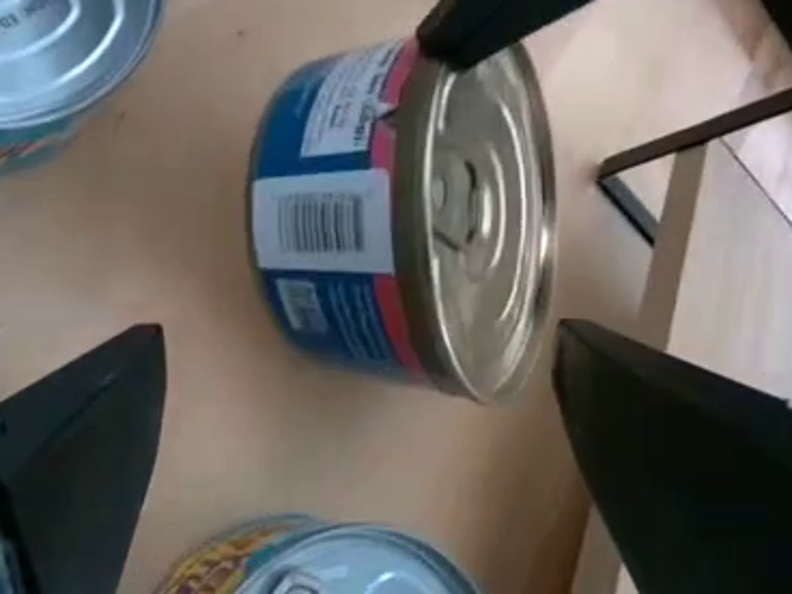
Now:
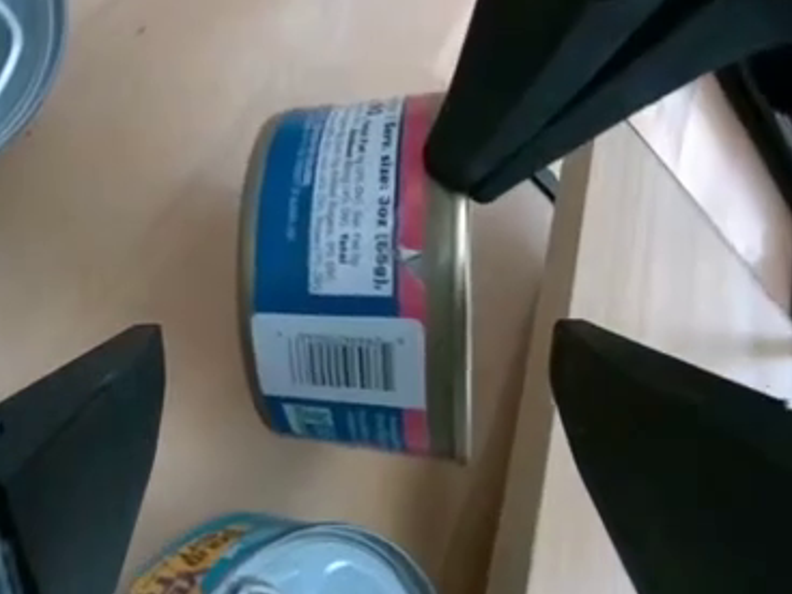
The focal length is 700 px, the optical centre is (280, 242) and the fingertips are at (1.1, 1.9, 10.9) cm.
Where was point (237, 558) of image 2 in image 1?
[282, 546]
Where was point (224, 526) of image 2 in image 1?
[275, 520]
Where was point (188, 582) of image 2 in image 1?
[233, 563]
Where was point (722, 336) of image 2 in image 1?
out of view
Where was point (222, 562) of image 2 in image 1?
[267, 548]
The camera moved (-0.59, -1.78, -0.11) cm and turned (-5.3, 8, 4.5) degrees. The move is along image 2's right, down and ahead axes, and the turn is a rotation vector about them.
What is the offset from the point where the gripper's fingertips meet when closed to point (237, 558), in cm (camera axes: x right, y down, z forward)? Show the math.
In image 1: (282, 546)
Lens distortion: small
Without the rotation = (282, 546) rotated by (5.3, -8, -4.5) degrees = (206, 476)
Disparity in y = 476 − 558 = -82 px
Pixels from centre = 476 − 242 = 234 px
Depth = (focal length × move down − pixels from centre × move ahead) / disparity = (700 × (-1.78) − 234 × (-0.11)) / (-82) = (-1246 − (-25.74)) / (-82) = -1220.26 / (-82) = 14.9 cm
Right of the camera = (x − centre x) × depth / focal length = (237 − 280) × 14.9 / 700 = -0.9 cm
Down from the camera = (y − centre y) × depth / focal length = (558 − 242) × 14.9 / 700 = 6.7 cm
From the fingertips = (right, down, depth) − fingertips = (-0.9, 6.7, 14.9) − (1.1, 1.9, 10.9) = (-2.0, 4.8, 4.0) cm
Is that point where the fingertips would close? no
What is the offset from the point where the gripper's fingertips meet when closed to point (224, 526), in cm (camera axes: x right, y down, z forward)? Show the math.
In image 1: (275, 520)
Lens distortion: small
Without the rotation = (275, 520) rotated by (5.3, -8, -4.5) degrees = (197, 453)
Disparity in y = 453 − 526 = -73 px
Pixels from centre = 453 − 242 = 211 px
Depth = (focal length × move down − pixels from centre × move ahead) / disparity = (700 × (-1.78) − 211 × (-0.11)) / (-73) = (-1246 − (-23.21)) / (-73) = -1222.79 / (-73) = 16.8 cm
Right of the camera = (x − centre x) × depth / focal length = (224 − 280) × 16.8 / 700 = -1.3 cm
Down from the camera = (y − centre y) × depth / focal length = (526 − 242) × 16.8 / 700 = 6.8 cm
From the fingertips = (right, down, depth) − fingertips = (-1.3, 6.8, 16.8) − (1.1, 1.9, 10.9) = (-2.4, 4.9, 5.9) cm
Is that point where the fingertips would close? no
